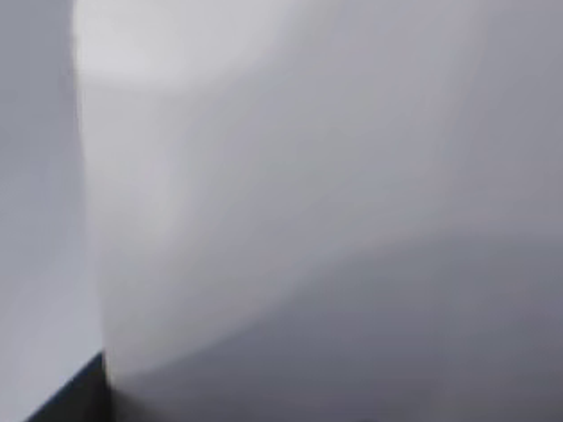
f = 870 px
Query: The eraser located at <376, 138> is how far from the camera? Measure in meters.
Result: Around 0.087m.
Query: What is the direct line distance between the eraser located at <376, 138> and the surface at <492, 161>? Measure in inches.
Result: Around 0.5in.
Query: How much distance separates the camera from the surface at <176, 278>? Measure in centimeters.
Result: Around 9.5cm.
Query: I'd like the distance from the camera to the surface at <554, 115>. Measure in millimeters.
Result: Around 84mm.
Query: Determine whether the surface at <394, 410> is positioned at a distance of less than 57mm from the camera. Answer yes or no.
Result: No.
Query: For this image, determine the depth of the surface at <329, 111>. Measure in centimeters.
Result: Around 8.7cm.
